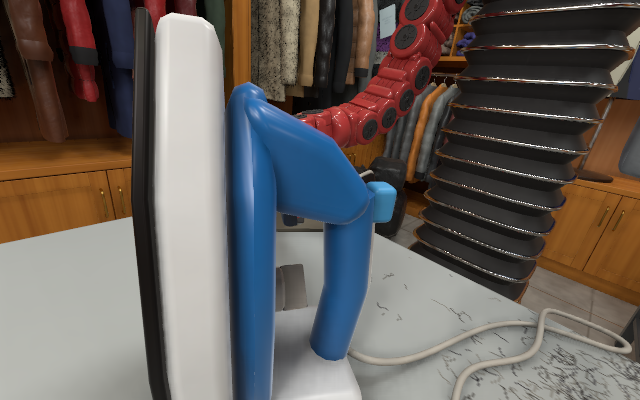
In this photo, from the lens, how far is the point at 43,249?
36.4 cm

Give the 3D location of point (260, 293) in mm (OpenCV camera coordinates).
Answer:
(-29, 46, 138)

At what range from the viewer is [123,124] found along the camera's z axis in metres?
1.21

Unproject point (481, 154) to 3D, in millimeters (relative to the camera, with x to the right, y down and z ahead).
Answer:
(425, -120, 736)

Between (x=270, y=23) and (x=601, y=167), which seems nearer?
(x=270, y=23)

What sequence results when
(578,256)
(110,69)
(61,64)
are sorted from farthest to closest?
(578,256)
(61,64)
(110,69)

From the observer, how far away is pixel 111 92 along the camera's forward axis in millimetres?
1217

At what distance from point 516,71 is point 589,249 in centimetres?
174.6

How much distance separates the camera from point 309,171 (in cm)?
14.3

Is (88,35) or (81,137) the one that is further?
(81,137)

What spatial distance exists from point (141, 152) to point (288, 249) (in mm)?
324

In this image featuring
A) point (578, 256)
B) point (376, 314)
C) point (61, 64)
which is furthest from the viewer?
point (578, 256)

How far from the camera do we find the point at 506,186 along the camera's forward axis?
2.334 feet

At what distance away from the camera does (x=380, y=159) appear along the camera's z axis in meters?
2.01

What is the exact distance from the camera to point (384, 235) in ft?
6.75

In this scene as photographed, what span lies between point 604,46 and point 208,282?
0.80m

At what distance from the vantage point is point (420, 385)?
0.24m

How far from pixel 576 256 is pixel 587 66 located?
175.2 cm

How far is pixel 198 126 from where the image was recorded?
0.12 m

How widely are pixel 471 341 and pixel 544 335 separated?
0.299 feet

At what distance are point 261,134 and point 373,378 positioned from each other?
0.23 metres

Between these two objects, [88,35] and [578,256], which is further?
[578,256]

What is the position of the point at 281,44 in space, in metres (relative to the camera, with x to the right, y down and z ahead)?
(-0.189, -0.762, 1.372)
